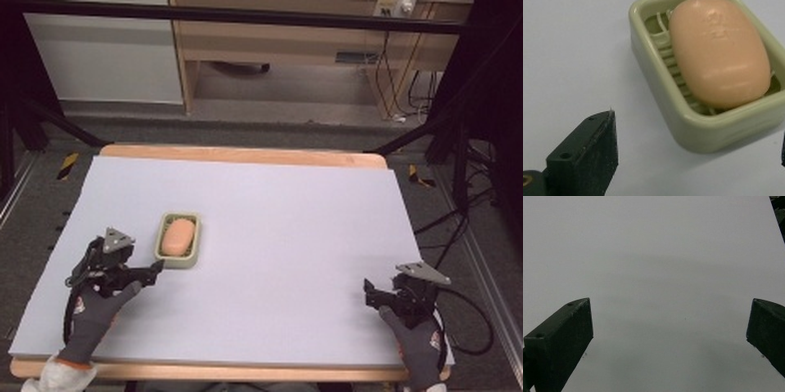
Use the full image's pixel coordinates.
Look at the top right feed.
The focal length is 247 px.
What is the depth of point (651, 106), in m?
0.17
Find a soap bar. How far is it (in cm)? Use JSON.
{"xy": [720, 53], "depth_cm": 14.6}
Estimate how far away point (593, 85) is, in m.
0.18
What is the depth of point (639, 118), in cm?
16.9
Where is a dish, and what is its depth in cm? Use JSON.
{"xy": [728, 129], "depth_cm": 14.1}
